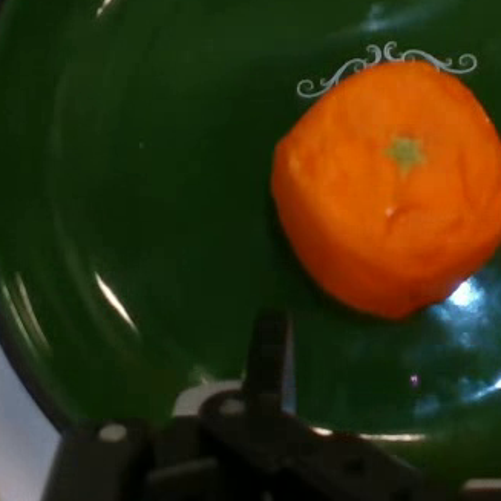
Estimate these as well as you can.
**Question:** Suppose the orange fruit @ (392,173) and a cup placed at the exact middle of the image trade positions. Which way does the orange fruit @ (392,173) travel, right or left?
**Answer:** left

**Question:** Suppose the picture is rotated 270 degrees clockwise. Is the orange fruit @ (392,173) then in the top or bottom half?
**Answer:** top

